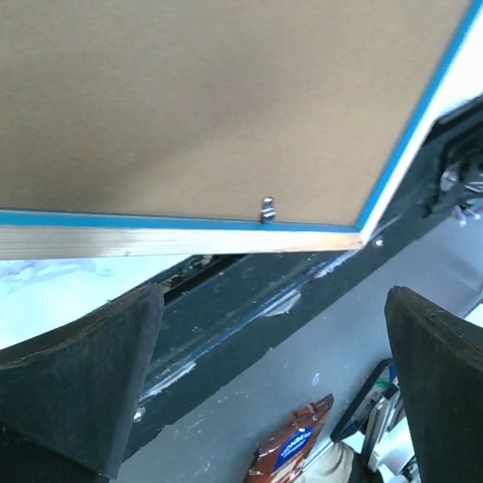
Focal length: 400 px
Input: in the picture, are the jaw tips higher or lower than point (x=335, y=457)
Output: Higher
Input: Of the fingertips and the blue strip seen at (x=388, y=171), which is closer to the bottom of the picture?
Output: The fingertips
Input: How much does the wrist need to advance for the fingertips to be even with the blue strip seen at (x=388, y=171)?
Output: Approximately 15 centimetres
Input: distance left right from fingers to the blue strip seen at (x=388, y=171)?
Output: 8 centimetres right
